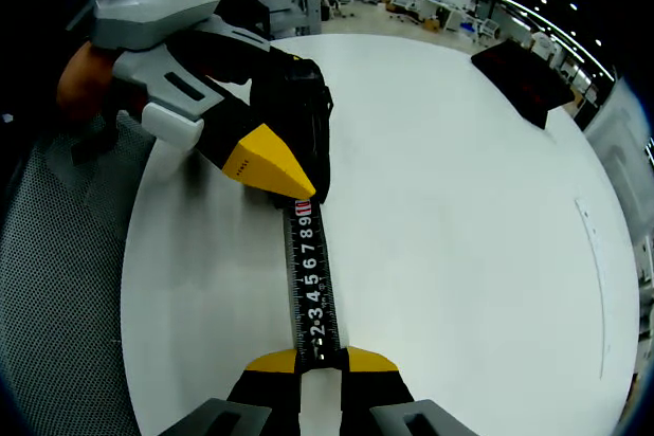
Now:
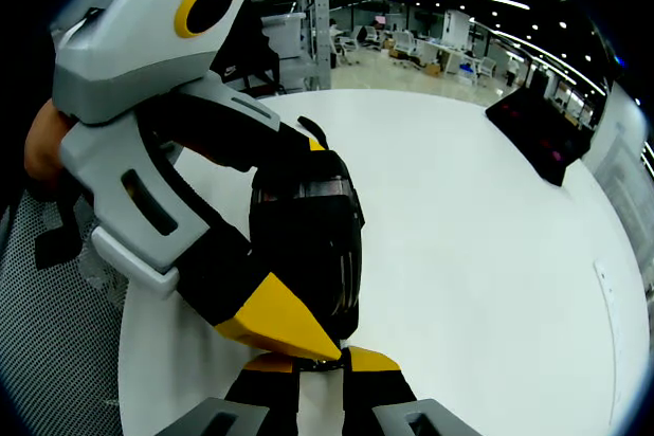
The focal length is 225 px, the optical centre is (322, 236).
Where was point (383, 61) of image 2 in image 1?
[379, 15]
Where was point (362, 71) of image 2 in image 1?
[356, 23]
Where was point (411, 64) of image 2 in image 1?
[408, 18]
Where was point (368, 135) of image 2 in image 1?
[353, 69]
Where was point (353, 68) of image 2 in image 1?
[348, 20]
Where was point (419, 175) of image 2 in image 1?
[397, 98]
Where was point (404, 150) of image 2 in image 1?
[385, 80]
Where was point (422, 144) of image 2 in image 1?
[403, 77]
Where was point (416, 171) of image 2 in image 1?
[394, 95]
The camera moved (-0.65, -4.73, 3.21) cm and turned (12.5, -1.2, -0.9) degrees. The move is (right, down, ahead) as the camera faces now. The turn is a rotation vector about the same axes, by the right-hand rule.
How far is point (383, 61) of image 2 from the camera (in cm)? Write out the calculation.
Match in image 1: (379, 15)
Lens distortion: too large to triangulate
Depth by eye ≈ 296.7 cm
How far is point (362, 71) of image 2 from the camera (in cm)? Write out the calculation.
Match in image 1: (356, 23)
Lens distortion: too large to triangulate
Depth by eye ≈ 255.5 cm
